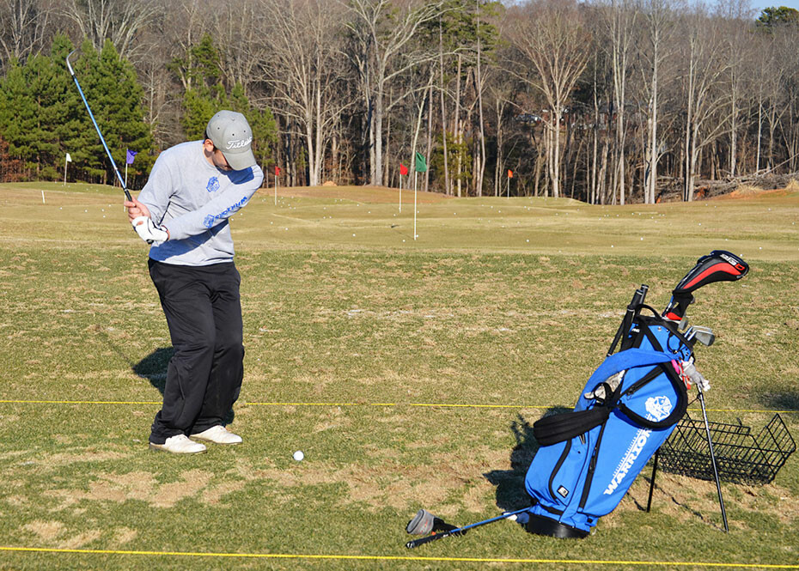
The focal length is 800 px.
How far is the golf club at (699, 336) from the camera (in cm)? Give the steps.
Opposite edges: (684, 333), (715, 339)
Actual span: about 17.2 cm
Apparent span = sqrt((715 - 684)^2 + (339 - 333)^2) = 32 px
Depth = focal length * actual span / apparent span = 800 * 17.2 / 32 = 430.0 cm
